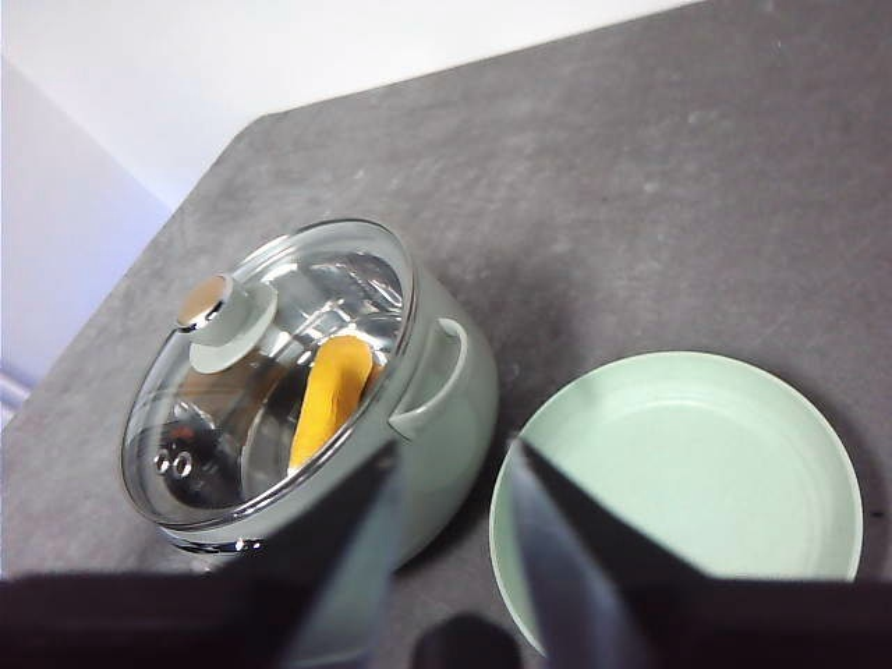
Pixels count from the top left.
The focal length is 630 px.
What is the position of the lid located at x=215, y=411 relative to the gripper's fingertip point, as x, y, z in cm with camera axes x forward, y right, z up?
=> (36.3, -19.0, -3.7)
